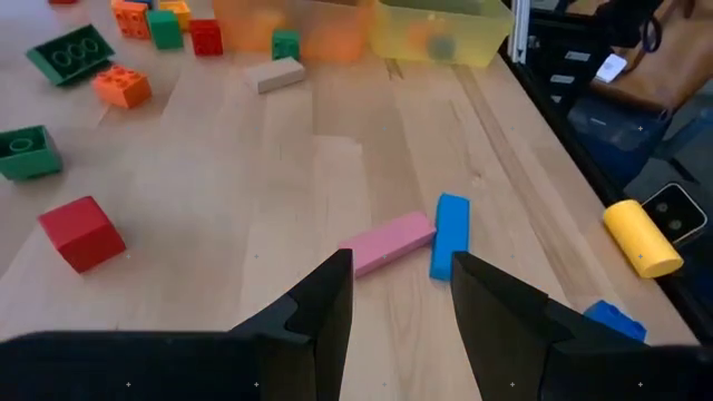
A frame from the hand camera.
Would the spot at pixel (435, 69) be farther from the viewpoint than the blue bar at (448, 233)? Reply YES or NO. YES
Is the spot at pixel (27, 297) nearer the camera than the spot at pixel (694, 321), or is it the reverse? the spot at pixel (27, 297)
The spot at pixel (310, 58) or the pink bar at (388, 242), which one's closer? the pink bar at (388, 242)
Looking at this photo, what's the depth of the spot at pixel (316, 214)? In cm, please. roughly 28.5 centimeters
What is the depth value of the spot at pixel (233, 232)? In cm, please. roughly 26.4 centimeters
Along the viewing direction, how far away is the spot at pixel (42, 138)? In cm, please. roughly 27.0 centimeters
